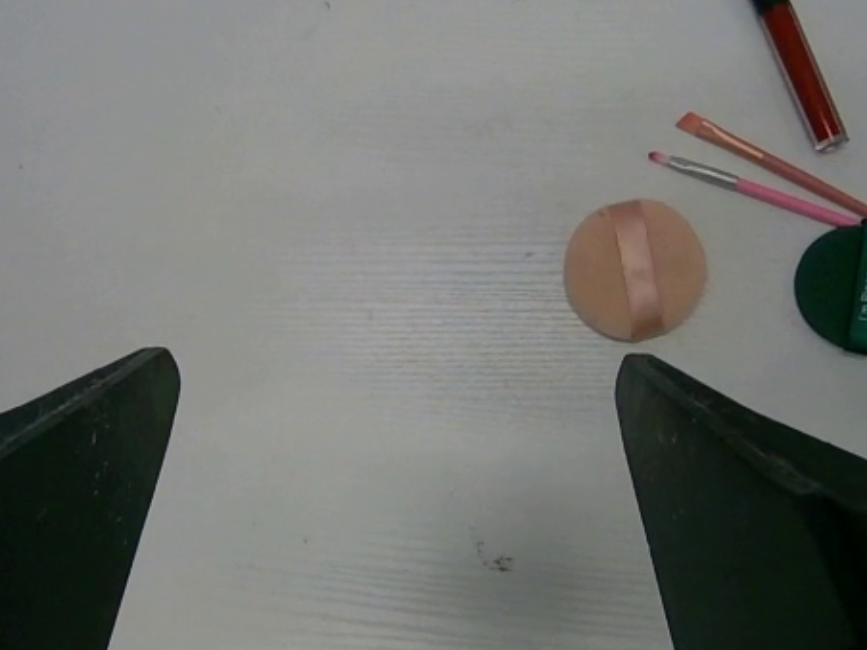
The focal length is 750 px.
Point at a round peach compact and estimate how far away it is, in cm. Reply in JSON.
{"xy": [633, 259], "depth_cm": 30.8}
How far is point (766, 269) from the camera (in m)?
0.311
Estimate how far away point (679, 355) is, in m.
0.310
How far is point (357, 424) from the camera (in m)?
0.325
